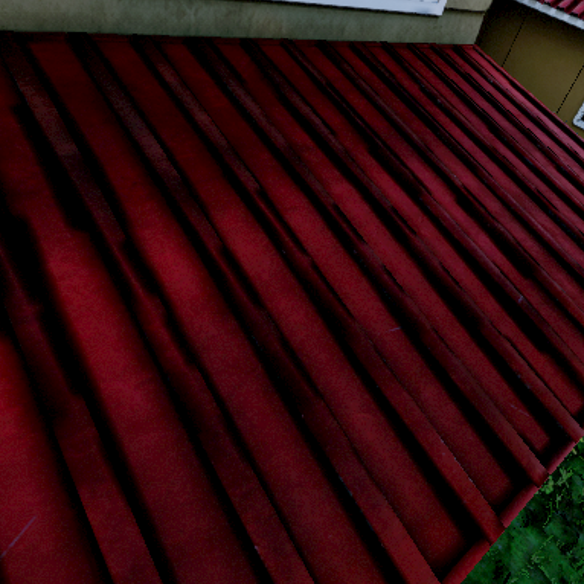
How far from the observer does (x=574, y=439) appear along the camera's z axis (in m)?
1.43

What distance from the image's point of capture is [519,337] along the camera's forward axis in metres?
1.64

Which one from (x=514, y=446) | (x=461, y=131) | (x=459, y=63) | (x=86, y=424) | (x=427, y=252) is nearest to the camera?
(x=86, y=424)

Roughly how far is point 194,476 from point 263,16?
195 centimetres

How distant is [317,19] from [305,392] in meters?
1.94

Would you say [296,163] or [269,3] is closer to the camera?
[296,163]

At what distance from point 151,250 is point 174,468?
0.57 metres

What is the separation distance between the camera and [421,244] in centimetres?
172

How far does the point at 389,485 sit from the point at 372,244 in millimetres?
774

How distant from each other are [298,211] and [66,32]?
1074 mm

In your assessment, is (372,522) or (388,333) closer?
(372,522)

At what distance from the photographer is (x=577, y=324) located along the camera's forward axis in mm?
1776

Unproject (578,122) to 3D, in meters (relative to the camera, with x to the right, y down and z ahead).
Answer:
(7.36, -4.33, 11.45)

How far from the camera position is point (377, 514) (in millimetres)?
1135

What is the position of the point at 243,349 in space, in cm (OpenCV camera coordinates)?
(-12, 14, 128)

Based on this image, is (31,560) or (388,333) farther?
(388,333)

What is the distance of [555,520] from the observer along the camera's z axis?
202 inches

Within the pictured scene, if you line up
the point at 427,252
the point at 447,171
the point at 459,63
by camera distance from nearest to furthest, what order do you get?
1. the point at 427,252
2. the point at 447,171
3. the point at 459,63

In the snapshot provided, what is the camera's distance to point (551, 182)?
7.69ft

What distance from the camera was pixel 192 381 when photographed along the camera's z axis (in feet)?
3.85

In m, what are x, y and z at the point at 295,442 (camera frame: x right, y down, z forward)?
(0.01, 0.35, 1.19)

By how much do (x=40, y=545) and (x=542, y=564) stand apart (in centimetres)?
525

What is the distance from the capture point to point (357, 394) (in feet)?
4.33
